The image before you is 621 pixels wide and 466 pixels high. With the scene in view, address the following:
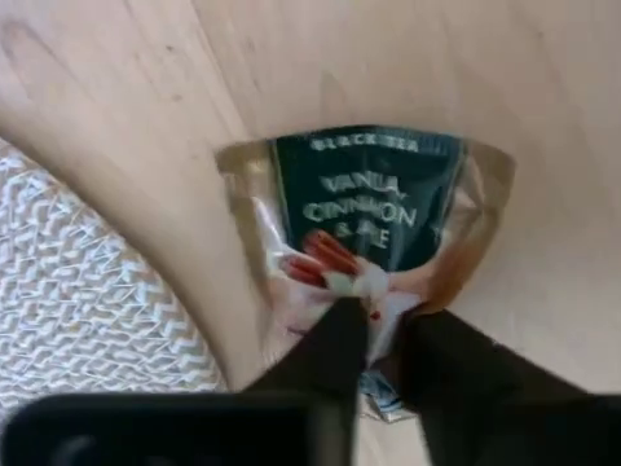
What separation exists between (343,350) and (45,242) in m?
0.08

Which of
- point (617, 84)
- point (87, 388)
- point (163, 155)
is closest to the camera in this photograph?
point (617, 84)

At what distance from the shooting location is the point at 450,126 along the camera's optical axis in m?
0.08

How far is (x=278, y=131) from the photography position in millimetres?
84

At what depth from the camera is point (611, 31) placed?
66 mm

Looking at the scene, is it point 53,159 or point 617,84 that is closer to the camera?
point 617,84

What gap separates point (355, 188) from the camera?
79 millimetres

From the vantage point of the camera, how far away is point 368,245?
3.23 inches

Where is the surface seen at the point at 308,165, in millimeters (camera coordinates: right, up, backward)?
(0, 13, -81)

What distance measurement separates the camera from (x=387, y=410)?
0.09 m

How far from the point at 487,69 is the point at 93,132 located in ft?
0.27

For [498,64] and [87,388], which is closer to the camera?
[498,64]

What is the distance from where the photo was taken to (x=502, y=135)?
7.6 cm

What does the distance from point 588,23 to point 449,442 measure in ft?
0.25

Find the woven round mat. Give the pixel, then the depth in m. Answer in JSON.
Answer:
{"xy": [42, 311], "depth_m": 0.108}

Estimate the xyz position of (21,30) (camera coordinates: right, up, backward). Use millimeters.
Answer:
(-57, 40, -87)

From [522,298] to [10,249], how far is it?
0.385 feet

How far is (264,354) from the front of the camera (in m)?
0.11
